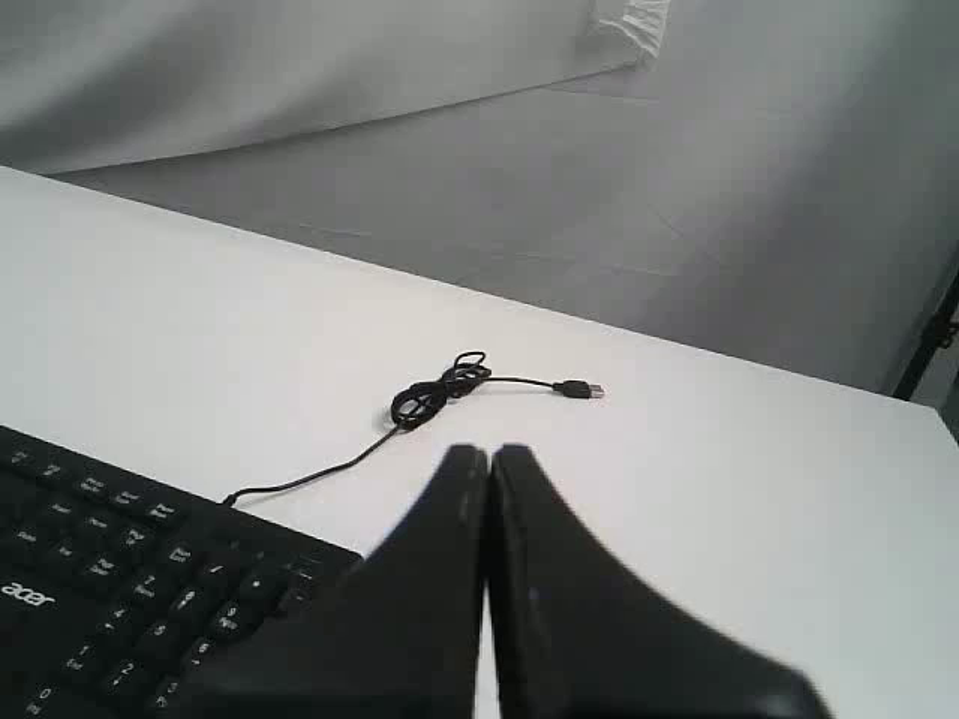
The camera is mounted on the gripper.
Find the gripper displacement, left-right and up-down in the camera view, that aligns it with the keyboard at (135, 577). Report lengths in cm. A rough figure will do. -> left: 13 centimeters and down: 12 centimeters
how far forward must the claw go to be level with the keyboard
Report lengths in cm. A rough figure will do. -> 14 centimeters
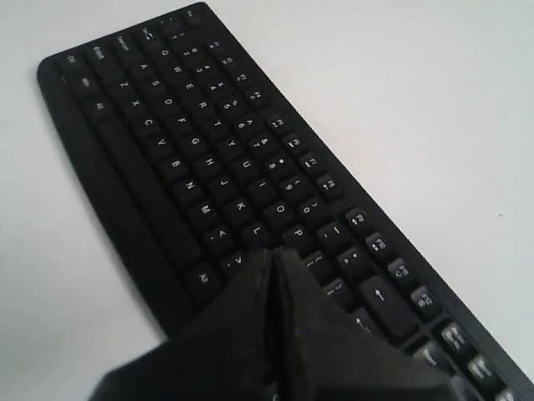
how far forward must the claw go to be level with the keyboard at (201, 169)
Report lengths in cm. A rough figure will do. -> 14 centimeters
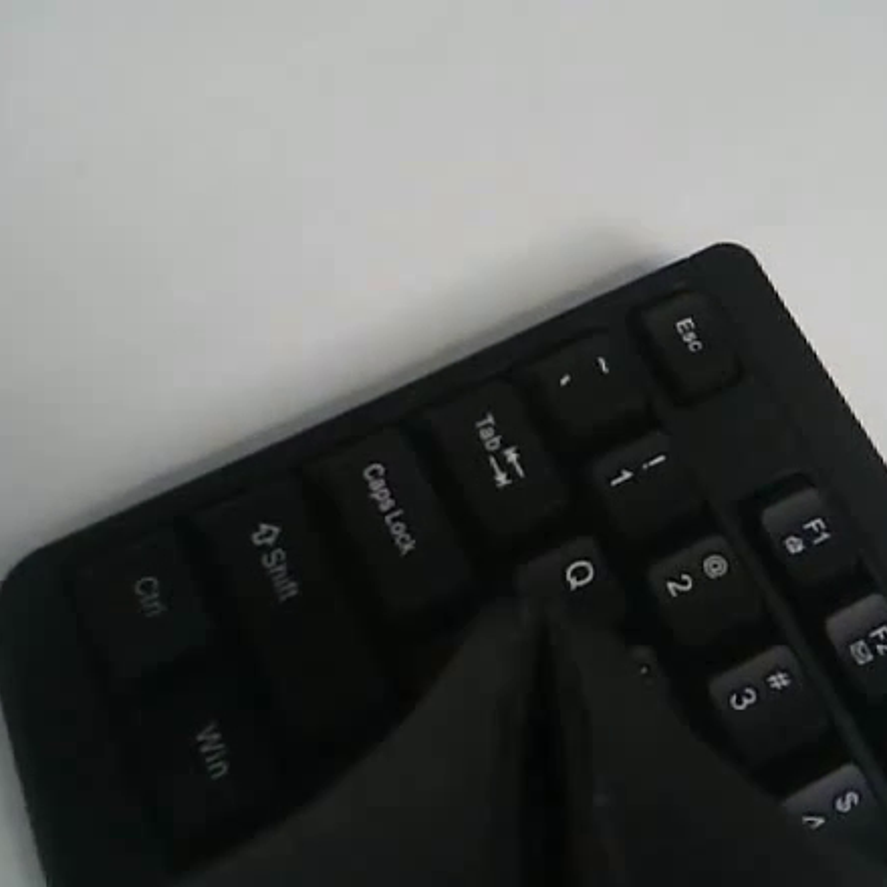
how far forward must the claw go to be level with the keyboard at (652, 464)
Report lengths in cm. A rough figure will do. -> 5 centimeters
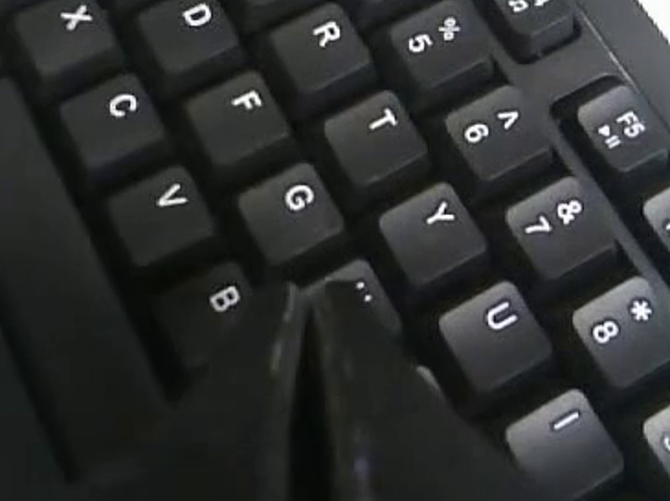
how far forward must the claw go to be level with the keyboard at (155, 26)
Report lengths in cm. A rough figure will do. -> 5 centimeters
